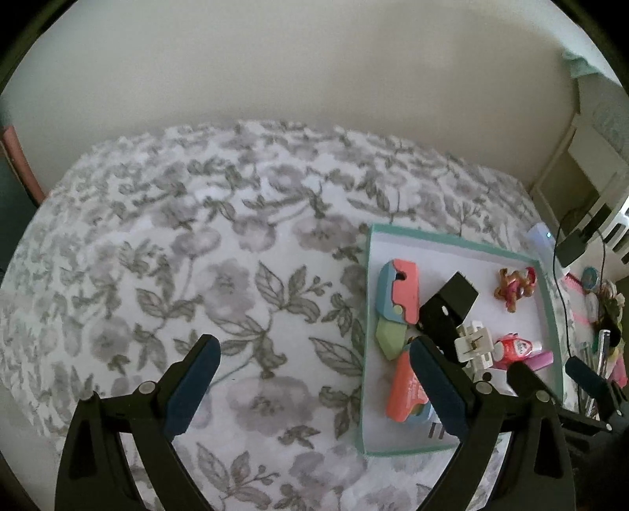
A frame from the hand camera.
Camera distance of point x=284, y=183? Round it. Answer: Looking through the camera, point x=284, y=183 is about 0.32 meters away.
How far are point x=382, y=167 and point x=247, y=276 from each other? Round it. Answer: Point x=382, y=167 and point x=247, y=276 are 0.28 meters apart.
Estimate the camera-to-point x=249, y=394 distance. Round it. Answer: From the lens, point x=249, y=394 is about 0.19 meters away.
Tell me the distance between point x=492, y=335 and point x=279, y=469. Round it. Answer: Point x=492, y=335 and point x=279, y=469 sit about 0.27 meters from each other.
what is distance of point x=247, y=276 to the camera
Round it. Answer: Seen from the camera, point x=247, y=276 lies at a depth of 0.25 meters.
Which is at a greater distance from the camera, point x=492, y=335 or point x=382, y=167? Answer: Comparing how far point x=492, y=335 and point x=382, y=167 are from the camera, the farther is point x=382, y=167.
